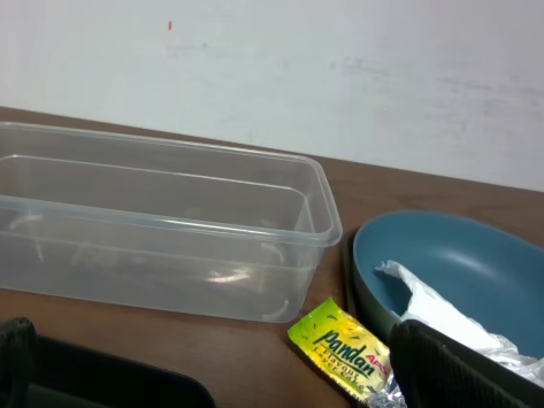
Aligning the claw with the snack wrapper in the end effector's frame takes 3 inches right and 5 inches down.
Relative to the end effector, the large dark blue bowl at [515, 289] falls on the right.
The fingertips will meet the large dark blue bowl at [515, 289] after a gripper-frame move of 11 inches right, 6 inches down and 8 inches forward.
